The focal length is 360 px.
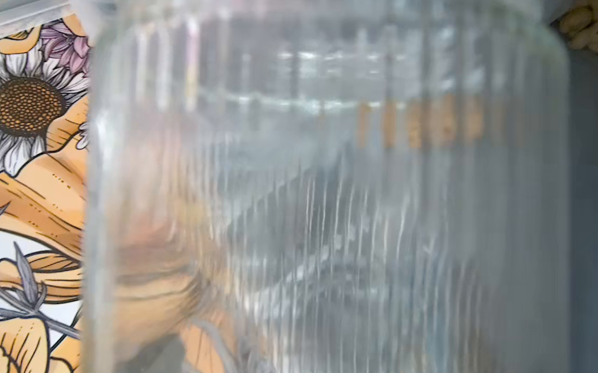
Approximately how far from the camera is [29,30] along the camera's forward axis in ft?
1.089

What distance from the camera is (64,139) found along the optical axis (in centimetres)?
32.0

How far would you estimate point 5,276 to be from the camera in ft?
0.937

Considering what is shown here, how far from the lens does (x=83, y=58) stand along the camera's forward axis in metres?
0.340

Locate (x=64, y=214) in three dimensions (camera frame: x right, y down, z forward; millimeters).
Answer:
(-186, 19, 306)

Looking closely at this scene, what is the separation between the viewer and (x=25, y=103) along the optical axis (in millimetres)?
318

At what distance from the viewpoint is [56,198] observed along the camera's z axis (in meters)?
0.308

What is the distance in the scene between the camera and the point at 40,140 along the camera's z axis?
1.031 feet

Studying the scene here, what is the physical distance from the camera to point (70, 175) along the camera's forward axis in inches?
12.38

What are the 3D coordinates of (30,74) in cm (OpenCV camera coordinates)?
(-23.2, -9.3, 32.4)

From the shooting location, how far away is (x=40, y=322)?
0.285 meters
